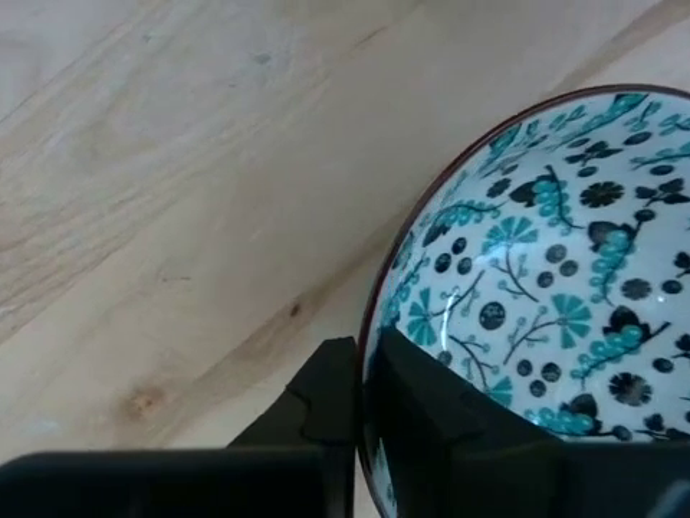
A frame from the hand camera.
(1) What's the distance to the surface at (42, 340) from the camera position (inches)?
Solution: approximately 5.4 in
(2) How far into the scene is the surface at (679, 111), counting from the camera (inches)?
Solution: approximately 4.3 in
(3) Report the depth value at the surface at (26, 295). In inches, please.
Solution: approximately 5.2 in
(4) is the surface at (258, 321) further away than 3.7 in from cam
Solution: yes
